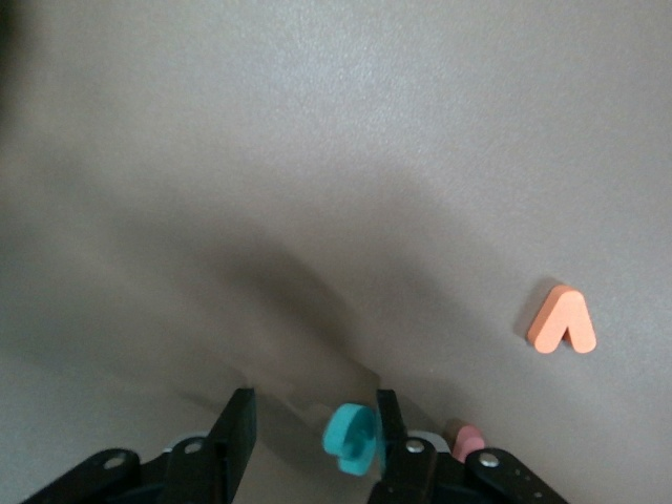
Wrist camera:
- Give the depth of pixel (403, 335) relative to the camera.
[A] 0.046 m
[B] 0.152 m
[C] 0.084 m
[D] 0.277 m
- [B]
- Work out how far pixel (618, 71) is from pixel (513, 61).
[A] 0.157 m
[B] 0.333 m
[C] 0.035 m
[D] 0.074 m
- [C]
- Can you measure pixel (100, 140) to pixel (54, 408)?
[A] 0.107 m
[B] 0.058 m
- [A]
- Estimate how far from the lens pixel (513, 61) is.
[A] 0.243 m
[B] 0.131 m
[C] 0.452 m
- [B]
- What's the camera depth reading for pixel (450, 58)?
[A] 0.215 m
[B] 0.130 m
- [B]
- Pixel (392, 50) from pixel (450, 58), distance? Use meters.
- 0.019 m.
